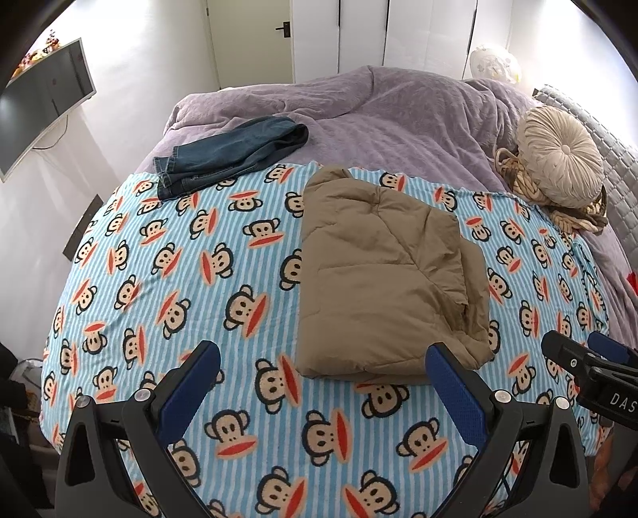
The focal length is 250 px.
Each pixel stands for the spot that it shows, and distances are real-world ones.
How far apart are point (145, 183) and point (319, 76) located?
187.7 cm

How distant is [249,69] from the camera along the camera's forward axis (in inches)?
71.82

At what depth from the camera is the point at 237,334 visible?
35.5 centimetres

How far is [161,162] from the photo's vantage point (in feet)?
1.775

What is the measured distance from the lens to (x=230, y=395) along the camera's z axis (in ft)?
0.993

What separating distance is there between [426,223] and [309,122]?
23.15 inches

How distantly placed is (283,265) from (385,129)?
0.638 meters

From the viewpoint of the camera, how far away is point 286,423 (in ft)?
0.939

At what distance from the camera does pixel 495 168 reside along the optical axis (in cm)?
62.3

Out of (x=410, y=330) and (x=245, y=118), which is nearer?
(x=410, y=330)

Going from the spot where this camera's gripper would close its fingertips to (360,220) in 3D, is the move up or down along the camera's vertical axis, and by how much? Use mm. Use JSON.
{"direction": "up", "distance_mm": 105}

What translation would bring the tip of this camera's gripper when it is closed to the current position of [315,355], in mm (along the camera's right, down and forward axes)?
(-6, 60, 135)

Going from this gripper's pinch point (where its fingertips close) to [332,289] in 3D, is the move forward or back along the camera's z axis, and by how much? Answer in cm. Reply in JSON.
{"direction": "forward", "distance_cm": 15.8}

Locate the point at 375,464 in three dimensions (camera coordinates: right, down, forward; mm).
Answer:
(75, 265, 253)

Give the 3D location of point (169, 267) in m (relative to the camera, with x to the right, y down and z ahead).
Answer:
(-0.291, -0.006, 0.409)

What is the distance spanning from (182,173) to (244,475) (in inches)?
24.87

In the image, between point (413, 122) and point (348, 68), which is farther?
point (348, 68)

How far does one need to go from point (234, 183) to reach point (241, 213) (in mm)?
125

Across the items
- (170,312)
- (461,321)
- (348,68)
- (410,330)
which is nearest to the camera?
(410,330)

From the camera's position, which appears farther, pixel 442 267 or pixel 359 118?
pixel 359 118

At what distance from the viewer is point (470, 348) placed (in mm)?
266

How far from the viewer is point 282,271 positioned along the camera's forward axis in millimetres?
415

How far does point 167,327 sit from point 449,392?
416 mm

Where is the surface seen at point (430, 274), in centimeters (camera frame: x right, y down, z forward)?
(14.3, 0.4, 29.8)

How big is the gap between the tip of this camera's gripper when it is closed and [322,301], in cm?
15.6

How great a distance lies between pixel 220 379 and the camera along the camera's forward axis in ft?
1.036

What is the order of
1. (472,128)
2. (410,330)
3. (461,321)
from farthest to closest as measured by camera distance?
(472,128) > (461,321) > (410,330)
